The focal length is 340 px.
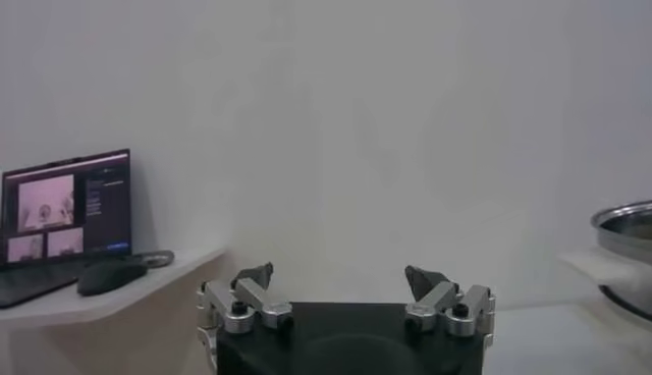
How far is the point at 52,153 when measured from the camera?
87.2 centimetres

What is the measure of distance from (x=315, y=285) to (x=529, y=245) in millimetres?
446

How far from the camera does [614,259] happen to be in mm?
318

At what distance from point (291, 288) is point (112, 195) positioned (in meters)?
0.477

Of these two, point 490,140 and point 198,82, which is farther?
point 198,82

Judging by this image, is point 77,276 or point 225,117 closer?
point 77,276

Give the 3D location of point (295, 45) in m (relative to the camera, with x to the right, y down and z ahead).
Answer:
(-0.069, -0.313, 0.730)

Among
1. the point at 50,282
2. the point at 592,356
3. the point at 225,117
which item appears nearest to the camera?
the point at 592,356

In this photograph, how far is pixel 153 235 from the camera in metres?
0.823

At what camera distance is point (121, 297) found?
18.84 inches

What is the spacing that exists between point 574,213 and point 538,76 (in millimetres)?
271

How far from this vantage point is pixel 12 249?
0.828 metres

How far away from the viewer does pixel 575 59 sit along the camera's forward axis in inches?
24.64

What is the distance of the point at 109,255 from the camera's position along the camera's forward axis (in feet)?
2.513

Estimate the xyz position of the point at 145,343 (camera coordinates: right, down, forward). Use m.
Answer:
(-0.467, 0.396, 0.849)

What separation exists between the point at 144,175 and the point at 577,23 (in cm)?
98.1

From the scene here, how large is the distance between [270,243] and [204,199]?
0.626 ft

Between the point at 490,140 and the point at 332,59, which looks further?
the point at 332,59

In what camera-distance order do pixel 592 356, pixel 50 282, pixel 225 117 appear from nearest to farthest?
pixel 592 356, pixel 50 282, pixel 225 117

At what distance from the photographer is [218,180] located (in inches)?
30.71

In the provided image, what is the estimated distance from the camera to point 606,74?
0.616 meters

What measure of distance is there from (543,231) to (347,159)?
16.17 inches

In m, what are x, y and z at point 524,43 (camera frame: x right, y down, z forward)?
(0.380, -0.281, 0.642)
